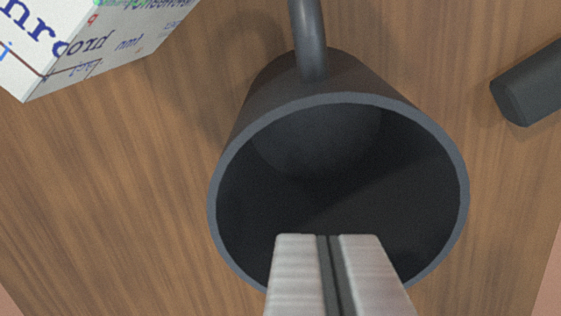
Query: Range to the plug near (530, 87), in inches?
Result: approximately 6.4 inches
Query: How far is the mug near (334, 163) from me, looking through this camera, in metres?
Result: approximately 0.205 metres
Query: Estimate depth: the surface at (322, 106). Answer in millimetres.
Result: approximately 188 millimetres
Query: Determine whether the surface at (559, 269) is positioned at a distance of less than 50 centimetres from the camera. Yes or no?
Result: yes
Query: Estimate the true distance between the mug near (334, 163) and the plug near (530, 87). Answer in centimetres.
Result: approximately 11.0 centimetres
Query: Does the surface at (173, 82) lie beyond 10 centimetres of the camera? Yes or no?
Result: yes
